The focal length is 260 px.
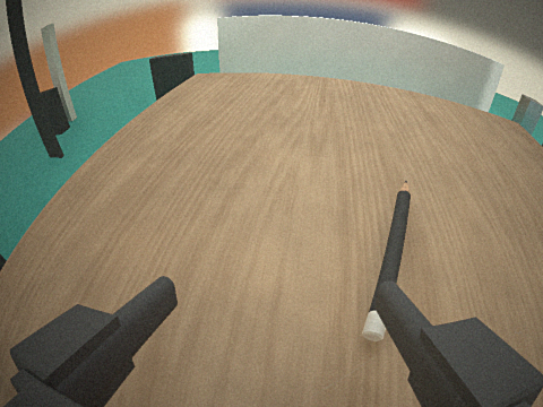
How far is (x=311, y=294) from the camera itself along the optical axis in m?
0.130

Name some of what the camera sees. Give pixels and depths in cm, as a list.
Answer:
- pen (389, 261): 13.0 cm

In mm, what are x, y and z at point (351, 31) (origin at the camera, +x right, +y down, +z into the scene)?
(163, -382, 456)

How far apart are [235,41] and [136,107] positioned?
2030 millimetres

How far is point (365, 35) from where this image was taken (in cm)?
45.4

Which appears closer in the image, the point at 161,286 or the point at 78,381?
the point at 78,381

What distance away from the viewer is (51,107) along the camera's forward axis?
1673 millimetres

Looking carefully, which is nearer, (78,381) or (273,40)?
(78,381)

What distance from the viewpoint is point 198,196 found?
190mm

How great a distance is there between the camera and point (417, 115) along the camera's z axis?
30.5 cm

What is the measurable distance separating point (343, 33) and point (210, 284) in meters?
0.564

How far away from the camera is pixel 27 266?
13.9 centimetres

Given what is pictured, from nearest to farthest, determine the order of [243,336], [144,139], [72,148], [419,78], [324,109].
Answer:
1. [243,336]
2. [144,139]
3. [324,109]
4. [419,78]
5. [72,148]

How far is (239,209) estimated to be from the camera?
179 mm

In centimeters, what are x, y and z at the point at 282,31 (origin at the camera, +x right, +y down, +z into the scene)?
(1.3, -38.9, 49.0)

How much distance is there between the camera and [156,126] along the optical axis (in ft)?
0.937

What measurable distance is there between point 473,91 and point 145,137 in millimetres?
703

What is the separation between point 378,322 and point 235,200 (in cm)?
12.5
